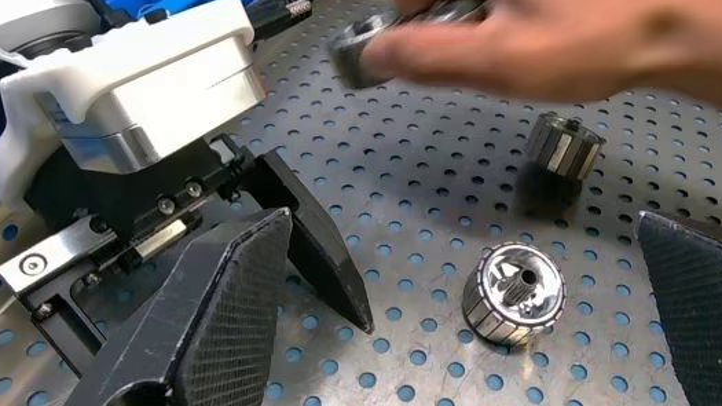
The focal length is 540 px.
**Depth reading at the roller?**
Somewhere near 20 centimeters.

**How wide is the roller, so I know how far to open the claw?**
Around 4 centimeters across.

